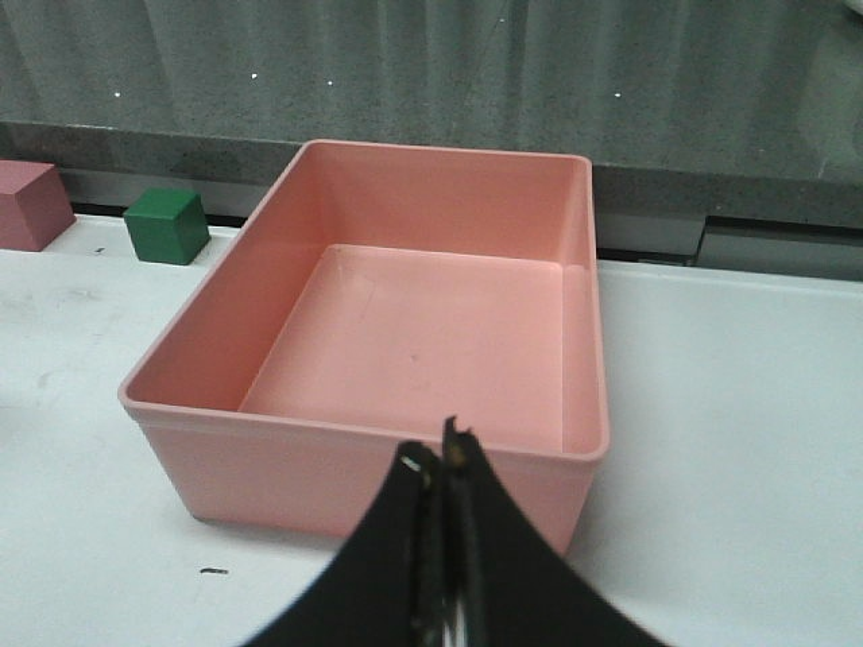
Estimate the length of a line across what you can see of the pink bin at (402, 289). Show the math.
Real span ≈ 23.8 cm
Edges: (169, 324), (601, 356)
Apparent span = √((601 - 169)² + (356 - 324)²) = 433 px
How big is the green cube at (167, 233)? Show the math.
Real span ≈ 6.6 cm
Edges: (167, 189), (167, 262)
Apparent span = 262 - 189 = 73 px
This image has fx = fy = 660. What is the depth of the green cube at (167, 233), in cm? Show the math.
Distance from the camera = focal length · real span / apparent span = 660 · 6.6 / 73 = 59.7 cm
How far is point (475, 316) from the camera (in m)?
0.54
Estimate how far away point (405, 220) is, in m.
0.59
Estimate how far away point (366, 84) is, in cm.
69.3
